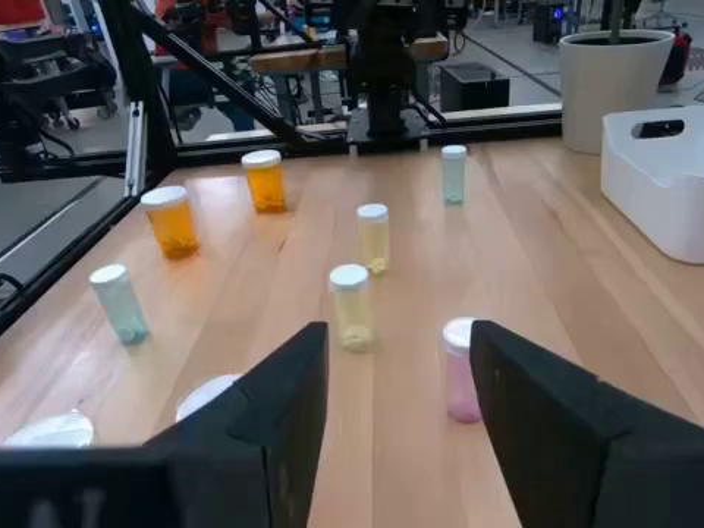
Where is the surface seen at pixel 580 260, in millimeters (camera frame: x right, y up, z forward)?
(202, 3, 415)

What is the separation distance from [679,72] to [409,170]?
8.724ft

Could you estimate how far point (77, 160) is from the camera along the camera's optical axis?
80.1 cm

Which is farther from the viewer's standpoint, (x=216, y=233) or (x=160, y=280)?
(x=216, y=233)

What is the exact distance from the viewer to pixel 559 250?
1.422 feet

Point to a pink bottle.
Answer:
[461,371]

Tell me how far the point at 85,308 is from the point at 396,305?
28.5 centimetres

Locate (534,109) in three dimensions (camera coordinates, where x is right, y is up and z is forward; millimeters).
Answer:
(301, 255, 771)

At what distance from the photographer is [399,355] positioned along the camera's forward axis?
337mm

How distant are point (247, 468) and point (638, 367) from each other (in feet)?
1.05

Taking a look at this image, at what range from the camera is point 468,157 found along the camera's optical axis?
2.194 feet

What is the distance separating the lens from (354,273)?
322 millimetres

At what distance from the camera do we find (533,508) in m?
0.08

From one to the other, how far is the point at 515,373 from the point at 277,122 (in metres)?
0.71

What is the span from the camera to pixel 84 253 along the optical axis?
0.55m

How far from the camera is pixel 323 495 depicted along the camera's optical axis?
0.25m

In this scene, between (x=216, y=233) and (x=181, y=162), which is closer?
(x=216, y=233)

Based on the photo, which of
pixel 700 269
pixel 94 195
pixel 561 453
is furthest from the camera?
pixel 94 195
